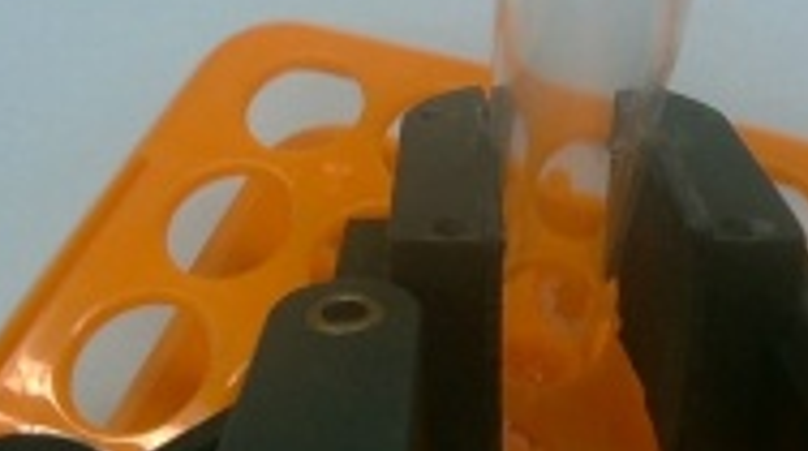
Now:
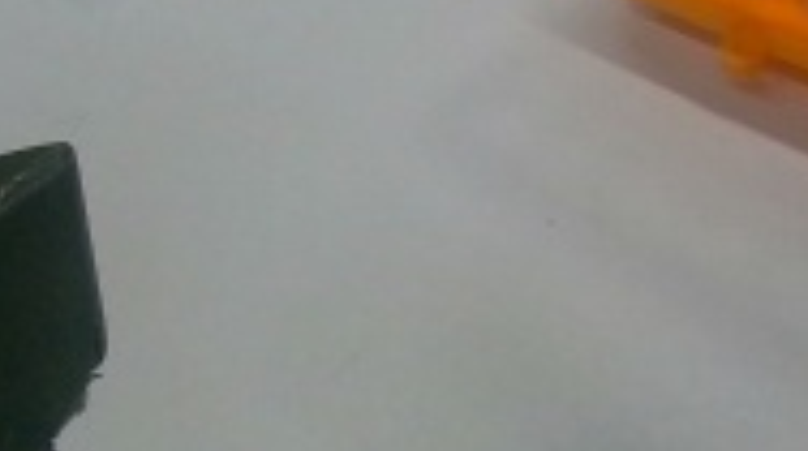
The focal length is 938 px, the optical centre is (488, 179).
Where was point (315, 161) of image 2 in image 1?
out of view
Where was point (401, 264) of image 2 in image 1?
out of view
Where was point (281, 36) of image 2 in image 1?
out of view
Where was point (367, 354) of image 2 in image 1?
out of view
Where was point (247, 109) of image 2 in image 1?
out of view
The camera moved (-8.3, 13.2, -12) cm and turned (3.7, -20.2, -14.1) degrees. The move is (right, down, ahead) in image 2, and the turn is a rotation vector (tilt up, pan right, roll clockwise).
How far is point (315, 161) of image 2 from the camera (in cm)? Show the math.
In image 1: out of view, so can't triangulate
Depth by eye ≈ 24.2 cm
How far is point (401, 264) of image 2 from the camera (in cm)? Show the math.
In image 1: out of view, so can't triangulate
Depth by eye ≈ 21.4 cm
